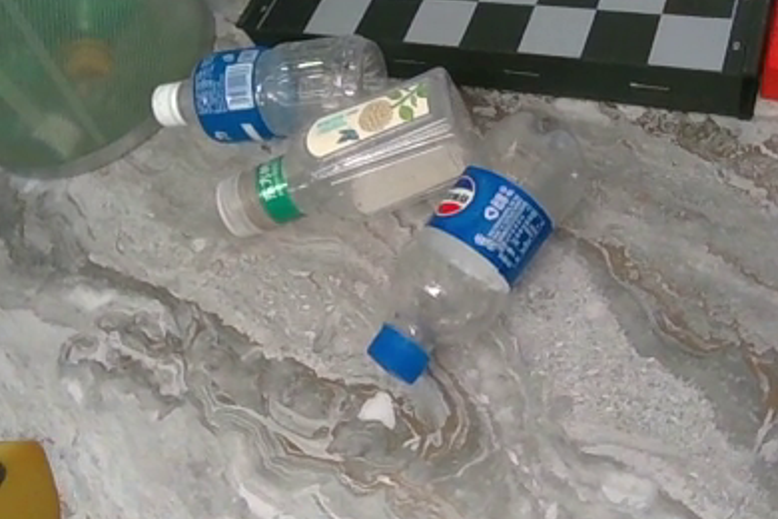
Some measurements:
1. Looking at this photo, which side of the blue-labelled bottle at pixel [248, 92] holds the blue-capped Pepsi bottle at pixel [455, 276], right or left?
Right.
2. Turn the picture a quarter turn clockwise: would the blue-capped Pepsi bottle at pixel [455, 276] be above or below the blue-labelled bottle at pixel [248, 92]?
Below.
